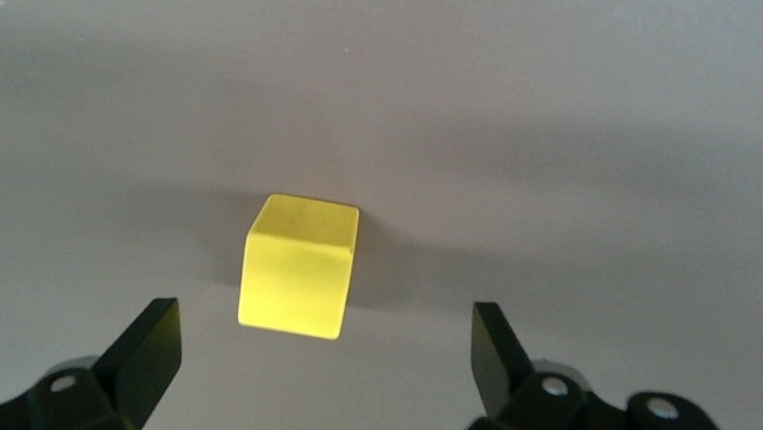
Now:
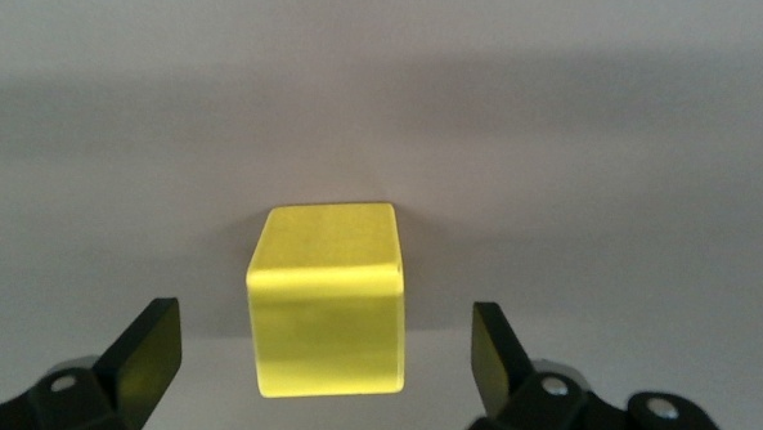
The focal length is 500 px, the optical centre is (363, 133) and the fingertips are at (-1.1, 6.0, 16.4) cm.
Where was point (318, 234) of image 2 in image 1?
[301, 218]
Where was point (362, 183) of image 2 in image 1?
[340, 190]
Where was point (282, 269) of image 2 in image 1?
[273, 236]
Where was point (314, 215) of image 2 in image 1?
[301, 205]
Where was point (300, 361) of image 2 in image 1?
[271, 302]
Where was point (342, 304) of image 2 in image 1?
[309, 267]
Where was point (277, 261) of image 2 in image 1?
[270, 230]
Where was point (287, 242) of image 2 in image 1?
[279, 219]
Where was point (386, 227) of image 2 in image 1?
[350, 223]
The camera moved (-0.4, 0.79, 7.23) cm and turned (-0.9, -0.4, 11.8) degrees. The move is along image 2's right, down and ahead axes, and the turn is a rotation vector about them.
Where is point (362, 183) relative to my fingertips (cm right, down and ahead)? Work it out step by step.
Match in image 1: (340, 190)
Lens distortion: small
With the camera's turn undone = (340, 190) rotated by (0.9, 0.4, -11.8) degrees = (355, 185)
Shift in x = 355 - 362 = -7 px, too small to triangulate
Depth by eye ≈ 20.1 cm
Right of the camera = (x - centre x) * depth / focal length = (362 - 363) * 20.1 / 500 = 0.0 cm
Down from the camera = (y - centre y) * depth / focal length = (183 - 133) * 20.1 / 500 = 2.0 cm
From the fingertips = (right, down, depth) - fingertips = (0.0, 2.0, 20.1) - (-1.1, 6.0, 16.4) = (1.1, -4.0, 3.7) cm
Between the fingers? no
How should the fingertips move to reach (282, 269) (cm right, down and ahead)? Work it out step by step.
Match in image 1: (273, 236)
Lens distortion: small
With the camera's turn undone = (273, 236) rotated by (0.9, 0.4, -11.8) degrees = (299, 244)
Shift in y = 244 - 269 = -25 px
Pixels from centre = 244 - 133 = 111 px
Depth = (focal length * move down - pixels from centre * move ahead) / shift = (500 * 0.79 - 111 * 7.23) / (-25) = (395 - 802.53) / (-25) = -407.53 / (-25) = 16.3 cm
Right of the camera = (x - centre x) * depth / focal length = (282 - 363) * 16.3 / 500 = -2.6 cm
Down from the camera = (y - centre y) * depth / focal length = (269 - 133) * 16.3 / 500 = 4.4 cm
From the fingertips = (right, down, depth) - fingertips = (-2.6, 4.4, 16.3) - (-1.1, 6.0, 16.4) = (-1.5, -1.6, -0.1) cm
Between the fingers? maybe
